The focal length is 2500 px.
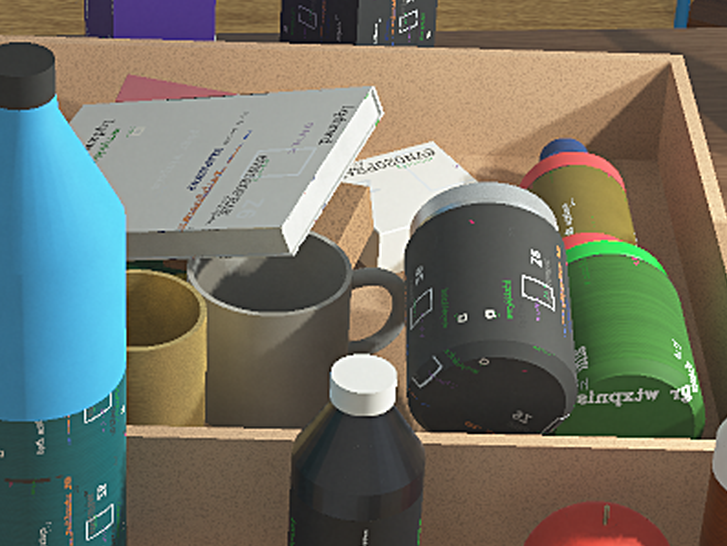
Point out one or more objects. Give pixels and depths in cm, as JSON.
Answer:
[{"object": "mug", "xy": [288, 347], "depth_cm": 130.0}]

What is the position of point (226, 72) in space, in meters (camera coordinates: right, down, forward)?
(-0.085, -0.124, 1.547)

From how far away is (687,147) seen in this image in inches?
58.47

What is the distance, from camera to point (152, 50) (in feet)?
5.043

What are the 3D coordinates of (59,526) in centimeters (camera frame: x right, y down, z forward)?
(-13.7, 11.5, 112.4)

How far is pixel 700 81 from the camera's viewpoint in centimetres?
168.6

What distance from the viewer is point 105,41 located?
153.8 cm

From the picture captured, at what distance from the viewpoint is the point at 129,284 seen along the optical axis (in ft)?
4.197

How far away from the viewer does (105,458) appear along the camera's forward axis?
1.123 meters

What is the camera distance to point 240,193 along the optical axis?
1328 millimetres

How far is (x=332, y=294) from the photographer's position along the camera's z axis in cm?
135.9

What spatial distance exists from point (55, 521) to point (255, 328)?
8.14 inches

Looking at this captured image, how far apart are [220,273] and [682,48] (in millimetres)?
493
